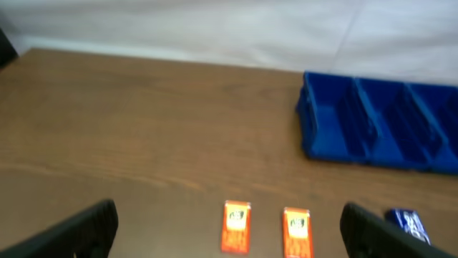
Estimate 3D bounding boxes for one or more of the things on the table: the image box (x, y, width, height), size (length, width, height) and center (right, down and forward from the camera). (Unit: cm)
orange box: [221, 201, 29, 53], [6.4, 3.7, 1.5], [1.0, 13.5, 32.0] cm

